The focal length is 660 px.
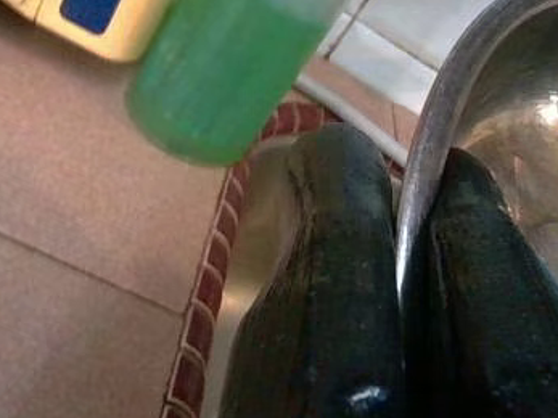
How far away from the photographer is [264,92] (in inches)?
10.58

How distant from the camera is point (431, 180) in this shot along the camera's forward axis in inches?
3.27

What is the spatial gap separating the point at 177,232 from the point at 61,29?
0.298 ft

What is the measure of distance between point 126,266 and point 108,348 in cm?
3.3

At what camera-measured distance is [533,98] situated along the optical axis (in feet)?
0.510

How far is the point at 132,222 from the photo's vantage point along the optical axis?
244 mm

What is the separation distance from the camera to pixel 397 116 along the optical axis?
44.3 cm

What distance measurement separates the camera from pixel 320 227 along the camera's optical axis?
7.0 cm

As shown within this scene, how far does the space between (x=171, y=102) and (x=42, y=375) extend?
4.78 inches

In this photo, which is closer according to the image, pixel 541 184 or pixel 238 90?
pixel 541 184

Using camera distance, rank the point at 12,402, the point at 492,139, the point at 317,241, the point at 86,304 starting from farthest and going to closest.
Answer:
1. the point at 86,304
2. the point at 12,402
3. the point at 492,139
4. the point at 317,241

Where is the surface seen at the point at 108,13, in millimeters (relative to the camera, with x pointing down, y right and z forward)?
(-75, -65, 251)

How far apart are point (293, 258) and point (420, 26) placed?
39.1 centimetres

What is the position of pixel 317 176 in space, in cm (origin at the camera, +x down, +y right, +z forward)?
(-0.4, 0.5, 8.0)

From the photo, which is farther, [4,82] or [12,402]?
[4,82]

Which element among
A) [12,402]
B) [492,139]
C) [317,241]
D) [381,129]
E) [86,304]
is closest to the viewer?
[317,241]

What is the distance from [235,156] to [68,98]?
0.073 metres

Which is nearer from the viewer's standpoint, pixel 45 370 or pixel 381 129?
pixel 45 370

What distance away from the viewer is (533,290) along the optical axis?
0.064m

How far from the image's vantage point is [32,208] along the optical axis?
22.2 centimetres

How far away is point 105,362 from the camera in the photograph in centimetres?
20.0

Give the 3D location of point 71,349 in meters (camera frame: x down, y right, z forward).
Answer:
(0.039, -0.058, 0.196)

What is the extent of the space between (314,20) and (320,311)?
0.202 meters
